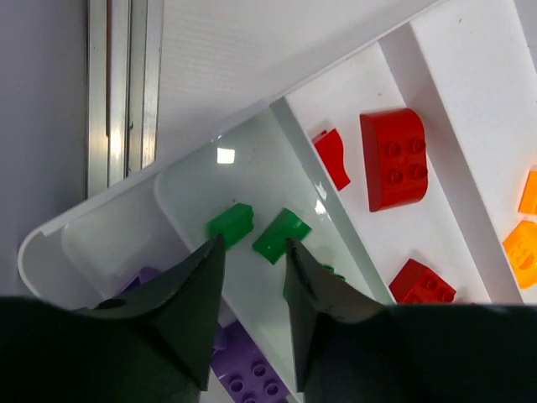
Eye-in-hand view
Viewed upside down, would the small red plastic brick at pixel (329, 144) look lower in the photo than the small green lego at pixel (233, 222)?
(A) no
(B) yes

B

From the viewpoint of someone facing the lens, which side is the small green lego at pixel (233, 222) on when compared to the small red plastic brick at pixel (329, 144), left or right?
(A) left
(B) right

B

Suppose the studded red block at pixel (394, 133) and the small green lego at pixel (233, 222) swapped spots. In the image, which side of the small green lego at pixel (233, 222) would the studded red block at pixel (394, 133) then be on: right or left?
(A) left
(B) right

A

